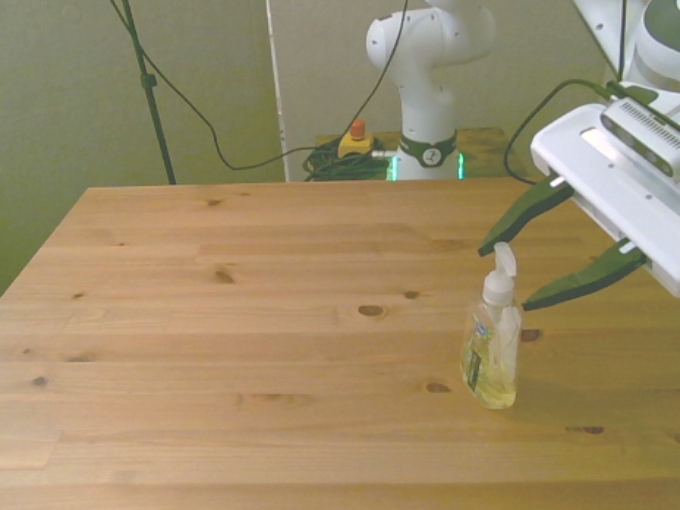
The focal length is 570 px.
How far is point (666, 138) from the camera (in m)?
0.479
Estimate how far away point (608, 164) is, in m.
0.503
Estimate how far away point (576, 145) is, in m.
0.528
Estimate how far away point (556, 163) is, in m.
0.528
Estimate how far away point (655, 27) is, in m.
0.506
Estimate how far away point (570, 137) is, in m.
0.536
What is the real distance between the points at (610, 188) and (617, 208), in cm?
2.2
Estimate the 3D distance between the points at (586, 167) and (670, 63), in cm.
11.7
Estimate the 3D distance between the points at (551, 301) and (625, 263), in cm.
6.5
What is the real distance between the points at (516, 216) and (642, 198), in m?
0.103
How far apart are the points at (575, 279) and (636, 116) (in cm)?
15.7
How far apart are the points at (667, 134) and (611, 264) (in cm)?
12.0
